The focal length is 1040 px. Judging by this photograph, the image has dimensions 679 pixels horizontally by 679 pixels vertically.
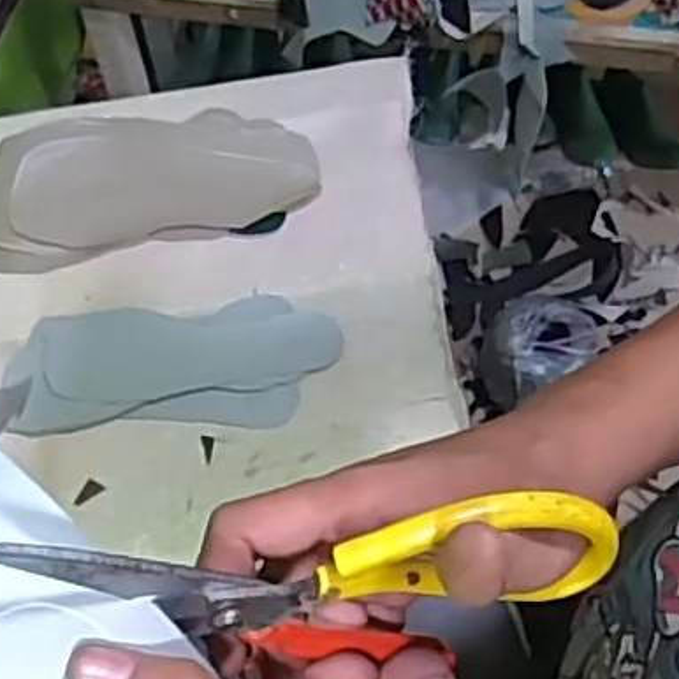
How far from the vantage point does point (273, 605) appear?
0.32 meters

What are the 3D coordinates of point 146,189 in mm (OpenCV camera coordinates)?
(-168, -131, 910)

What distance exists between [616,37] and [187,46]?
0.70 m

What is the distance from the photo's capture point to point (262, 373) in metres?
0.86

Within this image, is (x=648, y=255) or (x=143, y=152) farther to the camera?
(x=648, y=255)

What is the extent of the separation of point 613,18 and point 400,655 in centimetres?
94.6

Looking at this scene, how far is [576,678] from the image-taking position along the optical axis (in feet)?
1.50

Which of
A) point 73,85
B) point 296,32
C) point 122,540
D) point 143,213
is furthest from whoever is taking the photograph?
point 73,85

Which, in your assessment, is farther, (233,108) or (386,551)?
(233,108)

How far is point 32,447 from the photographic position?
83.0 cm

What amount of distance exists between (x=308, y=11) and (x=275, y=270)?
1.384 ft

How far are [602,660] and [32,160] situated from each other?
0.67 meters

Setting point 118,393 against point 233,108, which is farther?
point 233,108

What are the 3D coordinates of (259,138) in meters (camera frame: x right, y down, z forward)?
(-0.072, -0.182, 0.936)

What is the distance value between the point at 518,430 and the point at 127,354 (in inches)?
21.86

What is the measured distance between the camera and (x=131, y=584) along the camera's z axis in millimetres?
294

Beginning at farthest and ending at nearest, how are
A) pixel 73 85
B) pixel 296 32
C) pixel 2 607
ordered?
pixel 73 85 → pixel 296 32 → pixel 2 607

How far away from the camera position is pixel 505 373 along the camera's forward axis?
1.46 meters

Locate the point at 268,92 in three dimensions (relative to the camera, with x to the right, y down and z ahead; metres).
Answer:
(-0.066, -0.230, 0.965)

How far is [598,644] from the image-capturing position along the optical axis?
0.43m

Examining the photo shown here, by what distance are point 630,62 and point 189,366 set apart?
2.157ft

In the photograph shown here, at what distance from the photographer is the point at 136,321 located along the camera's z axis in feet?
2.91

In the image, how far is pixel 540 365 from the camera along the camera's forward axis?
1.43 m
